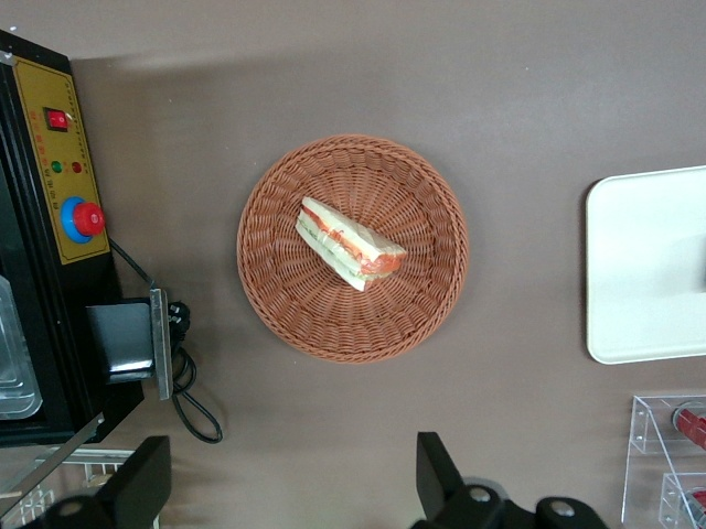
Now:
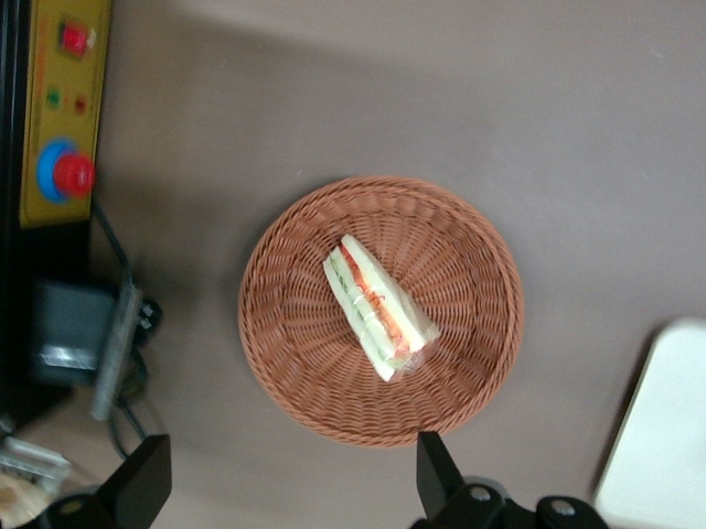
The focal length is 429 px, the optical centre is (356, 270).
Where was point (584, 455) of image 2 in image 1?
[565, 316]
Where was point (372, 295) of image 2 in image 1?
[333, 233]
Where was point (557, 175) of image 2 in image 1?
[456, 93]
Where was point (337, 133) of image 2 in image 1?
[273, 123]
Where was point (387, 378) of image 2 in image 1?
[362, 288]
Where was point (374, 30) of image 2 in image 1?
[273, 33]
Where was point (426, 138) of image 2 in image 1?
[342, 101]
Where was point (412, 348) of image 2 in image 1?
[372, 259]
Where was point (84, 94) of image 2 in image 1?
[76, 155]
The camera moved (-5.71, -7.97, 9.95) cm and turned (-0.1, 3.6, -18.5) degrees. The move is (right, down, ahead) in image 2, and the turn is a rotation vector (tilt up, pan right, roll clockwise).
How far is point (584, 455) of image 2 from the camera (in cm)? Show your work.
Match in image 1: (565, 316)
Lens distortion: small
With the camera's turn undone = (565, 316) rotated by (0.1, -3.6, 18.5) degrees = (509, 372)
Shift in y = 372 - 455 = -83 px
Pixels from centre = 372 - 270 = 102 px
Depth = (focal length · move down - pixels from centre · move ahead) / shift = (429 · (-7.97) - 102 · 9.95) / (-83) = (-3419.13 - 1014.9) / (-83) = -4434.03 / (-83) = 53.4 cm
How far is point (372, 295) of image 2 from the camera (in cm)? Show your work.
Match in image 1: (333, 233)
Lens distortion: small
With the camera's turn undone = (333, 233) rotated by (0.1, -3.6, 18.5) degrees = (319, 222)
Shift in y = 222 - 295 = -73 px
Pixels from centre = 222 - 270 = -48 px
Depth = (focal length · move down - pixels from centre · move ahead) / shift = (429 · (-7.97) - (-48) · 9.95) / (-73) = (-3419.13 - (-477.6)) / (-73) = -2941.53 / (-73) = 40.3 cm
